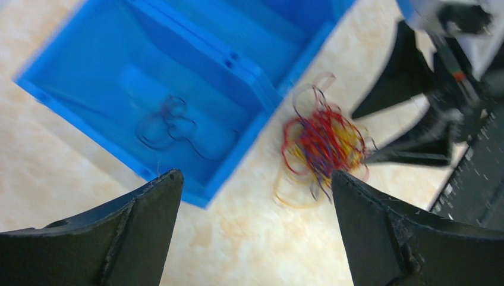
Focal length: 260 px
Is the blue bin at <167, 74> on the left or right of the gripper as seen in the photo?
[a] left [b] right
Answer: a
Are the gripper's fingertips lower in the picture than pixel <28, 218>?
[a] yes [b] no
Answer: b
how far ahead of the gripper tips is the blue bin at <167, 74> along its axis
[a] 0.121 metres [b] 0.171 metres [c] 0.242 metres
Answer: c
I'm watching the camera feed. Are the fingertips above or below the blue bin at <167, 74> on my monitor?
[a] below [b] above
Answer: a
